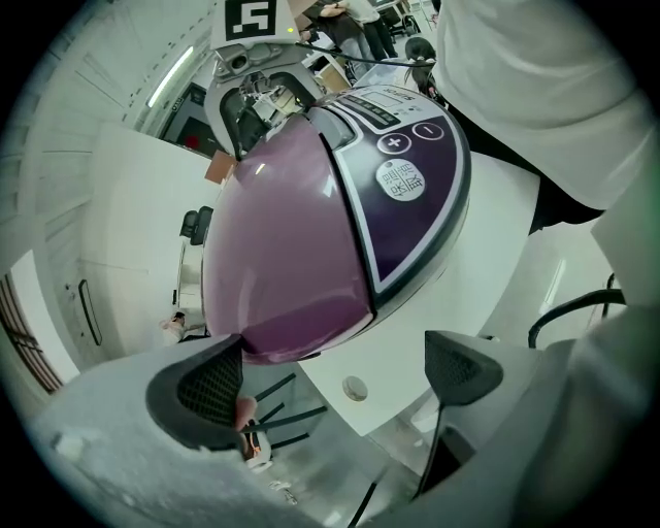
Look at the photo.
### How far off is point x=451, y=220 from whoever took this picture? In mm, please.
Approximately 49 millimeters.

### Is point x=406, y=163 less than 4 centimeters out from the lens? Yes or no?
no

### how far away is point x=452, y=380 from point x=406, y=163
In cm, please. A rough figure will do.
They're about 11 centimeters apart.

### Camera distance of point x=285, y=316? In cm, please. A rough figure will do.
It's roughly 7 centimeters from the lens.

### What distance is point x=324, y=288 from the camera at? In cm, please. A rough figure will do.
Its depth is about 6 centimeters.

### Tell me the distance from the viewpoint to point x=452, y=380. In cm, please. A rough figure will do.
Maybe 6 centimeters.

